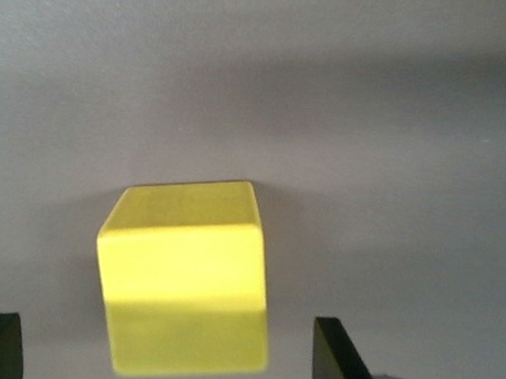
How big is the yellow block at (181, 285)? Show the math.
Actual size: about 6.4 cm
Opposite edges: (177, 185), (186, 372)
Apparent size = sqrt((186 - 177)^2 + (372 - 185)^2) = 187 px
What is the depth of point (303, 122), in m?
0.186
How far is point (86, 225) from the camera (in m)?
0.197
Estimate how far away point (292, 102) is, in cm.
18.4
